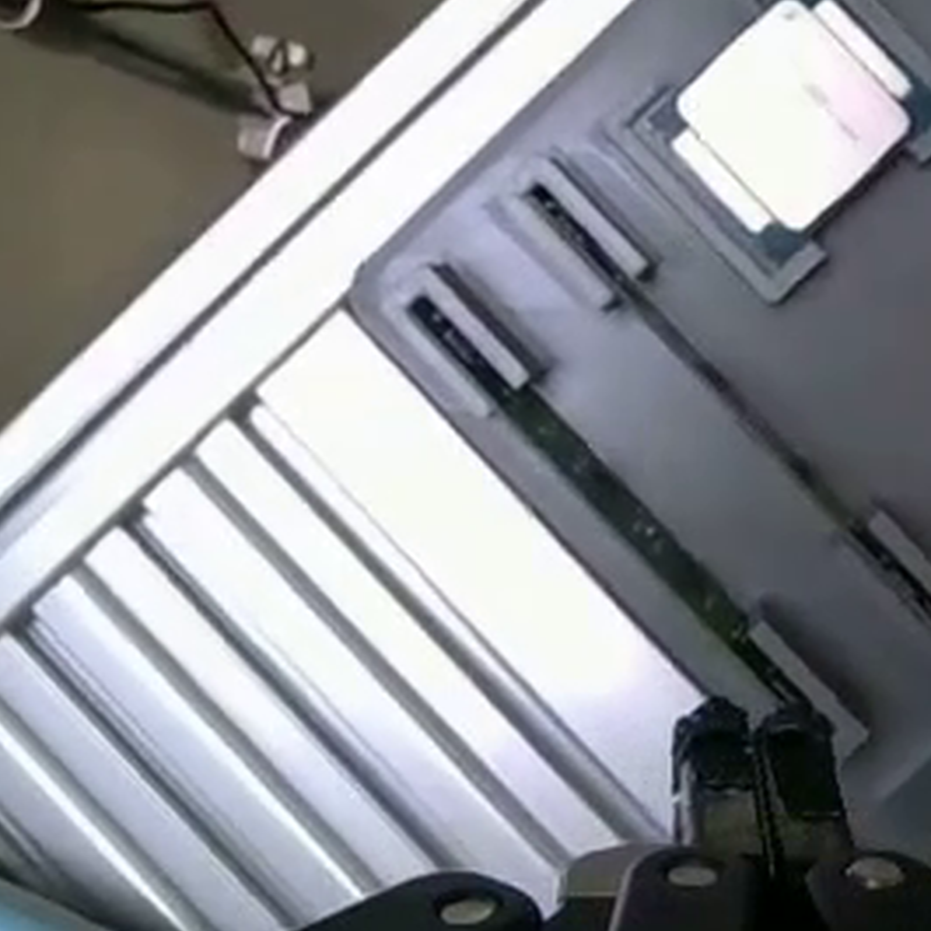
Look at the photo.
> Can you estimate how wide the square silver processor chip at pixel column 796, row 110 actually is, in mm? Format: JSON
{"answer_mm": 49}
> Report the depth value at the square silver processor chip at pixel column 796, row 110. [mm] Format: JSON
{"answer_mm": 308}
